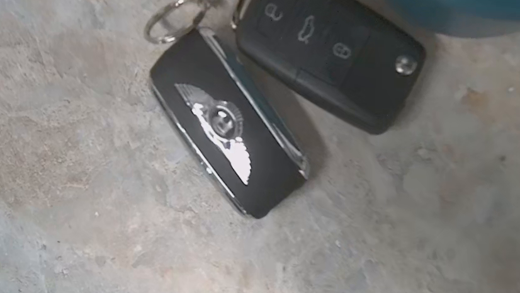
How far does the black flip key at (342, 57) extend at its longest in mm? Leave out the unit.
65
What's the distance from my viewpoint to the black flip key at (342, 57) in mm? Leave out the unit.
145
